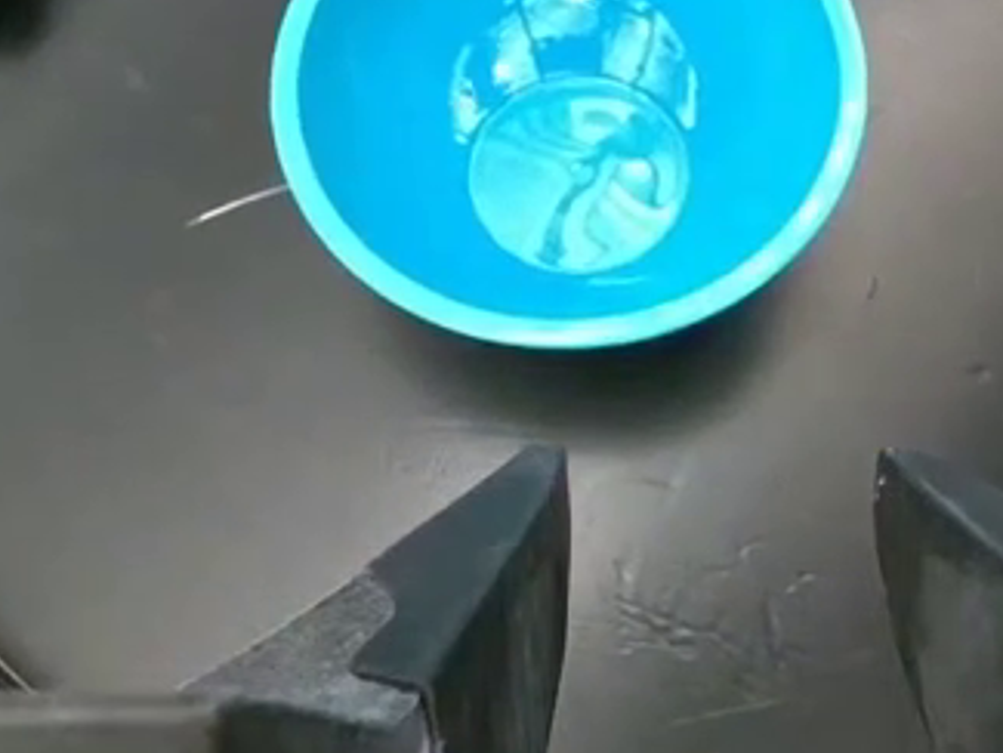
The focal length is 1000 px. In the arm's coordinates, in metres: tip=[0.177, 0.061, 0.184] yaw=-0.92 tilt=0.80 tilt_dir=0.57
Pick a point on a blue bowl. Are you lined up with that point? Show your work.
Blue bowl: pixel (569, 66)
Where the gripper would land if lowered vertically: (619, 682)
Gap right in the picture ~ -0.019 m
Gap up in the picture ~ 0.190 m
Picture right, in the arm's axes = (cos(yaw), sin(yaw)) = (cos(-0.92), sin(-0.92)) = (0.606, -0.796)
Picture up, in the arm's axes = (-sin(yaw), cos(yaw)) = (0.796, 0.606)
Move = gap right * picture right + gap up * picture up = -0.019 * (0.606, -0.796) + 0.190 * (0.796, 0.606) = (0.140, 0.130) m
New position = tip + move = (0.177, 0.061) + (0.140, 0.130) = (0.317, 0.191) m
Distance to move = sqrt(0.140**2 + 0.130**2) = 0.191 m
Lined up (within 0.02 m)? 0.191 >= 0.02, so no
